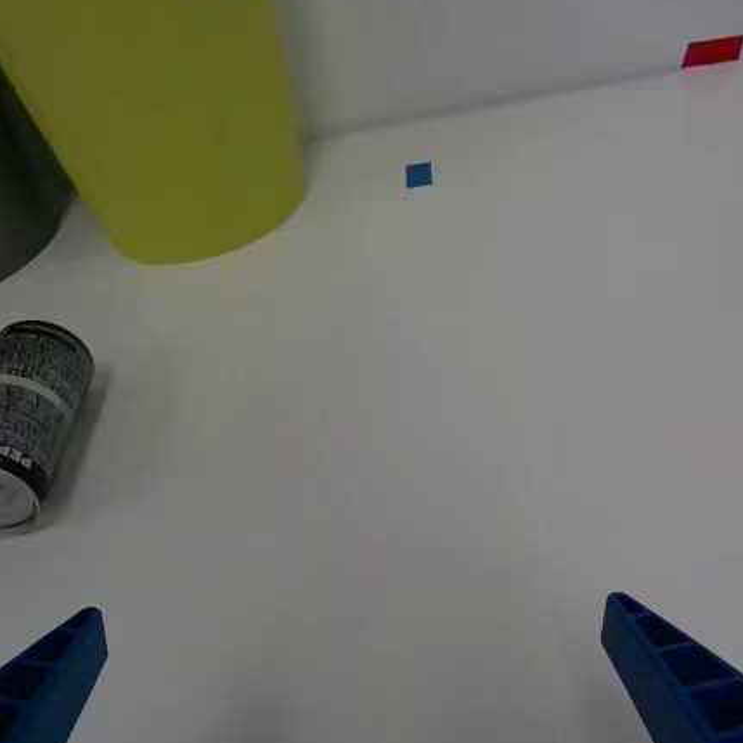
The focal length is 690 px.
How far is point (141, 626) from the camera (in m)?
0.27
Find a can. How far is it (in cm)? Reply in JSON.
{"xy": [14, 425], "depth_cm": 30.6}
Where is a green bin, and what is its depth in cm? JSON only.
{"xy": [134, 59], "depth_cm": 37.0}
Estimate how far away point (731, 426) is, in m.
0.28
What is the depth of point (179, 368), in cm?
38.8
